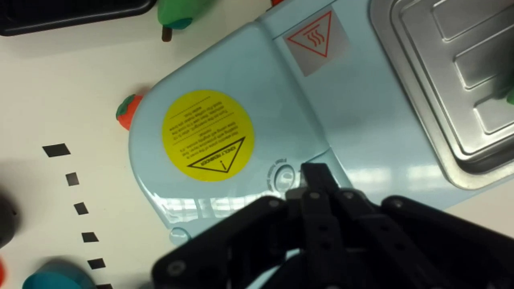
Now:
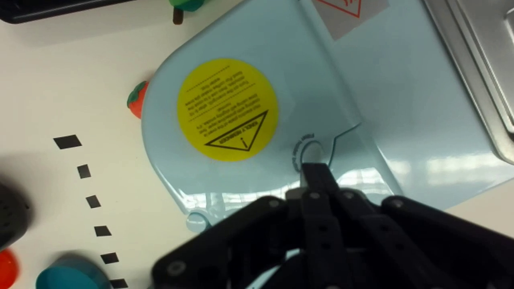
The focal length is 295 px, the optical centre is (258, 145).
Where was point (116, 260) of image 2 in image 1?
[103, 265]
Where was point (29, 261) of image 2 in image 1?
[16, 266]
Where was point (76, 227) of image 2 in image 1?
[64, 233]
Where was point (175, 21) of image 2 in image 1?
[164, 39]
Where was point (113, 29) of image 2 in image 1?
[104, 43]
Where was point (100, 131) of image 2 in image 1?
[89, 141]
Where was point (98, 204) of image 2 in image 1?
[86, 211]
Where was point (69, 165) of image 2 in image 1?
[57, 173]
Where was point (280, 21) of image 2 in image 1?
[256, 58]
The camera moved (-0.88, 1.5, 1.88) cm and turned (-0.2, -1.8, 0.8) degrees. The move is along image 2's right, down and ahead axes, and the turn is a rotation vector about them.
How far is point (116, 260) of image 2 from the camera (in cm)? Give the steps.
In image 1: (103, 265)
Lens distortion: small
With the camera's turn undone = (103, 265) rotated by (0.2, 1.8, -0.8) degrees = (116, 264)
Shift in y = 264 − 260 = 4 px, too small to triangulate
Depth by eye ≈ 48.0 cm
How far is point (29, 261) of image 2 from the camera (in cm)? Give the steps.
In image 1: (16, 266)
Lens distortion: small
With the camera's turn undone = (16, 266) rotated by (0.2, 1.8, -0.8) degrees = (33, 265)
Shift in x = 33 − 29 = 4 px, too small to triangulate
Depth by eye ≈ 49.8 cm
